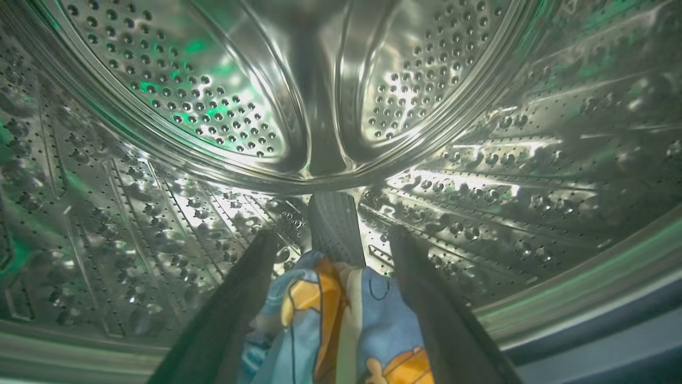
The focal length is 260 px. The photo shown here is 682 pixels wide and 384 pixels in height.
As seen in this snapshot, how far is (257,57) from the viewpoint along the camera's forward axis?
266 millimetres

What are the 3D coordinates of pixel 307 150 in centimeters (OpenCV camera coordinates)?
(-4.4, -7.3, 34.5)

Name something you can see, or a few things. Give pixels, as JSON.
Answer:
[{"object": "steel drum", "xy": [213, 106]}]

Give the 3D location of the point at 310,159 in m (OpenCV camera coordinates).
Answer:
(-0.041, -0.064, 0.354)

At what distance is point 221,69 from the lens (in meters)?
0.275

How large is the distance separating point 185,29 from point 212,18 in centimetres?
3.1

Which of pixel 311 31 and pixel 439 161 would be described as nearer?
pixel 311 31

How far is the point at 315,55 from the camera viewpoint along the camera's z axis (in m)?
0.262

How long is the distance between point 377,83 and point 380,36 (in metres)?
0.049

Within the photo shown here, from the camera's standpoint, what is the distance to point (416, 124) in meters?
0.340

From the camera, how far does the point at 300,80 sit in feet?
0.919

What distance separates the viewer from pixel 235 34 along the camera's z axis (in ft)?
0.815

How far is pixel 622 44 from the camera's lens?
0.579 ft

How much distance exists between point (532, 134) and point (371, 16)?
0.188 meters

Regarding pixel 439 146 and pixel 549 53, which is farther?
pixel 439 146

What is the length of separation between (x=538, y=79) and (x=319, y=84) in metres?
0.215

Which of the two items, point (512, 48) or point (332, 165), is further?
point (332, 165)

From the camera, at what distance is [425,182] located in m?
0.326
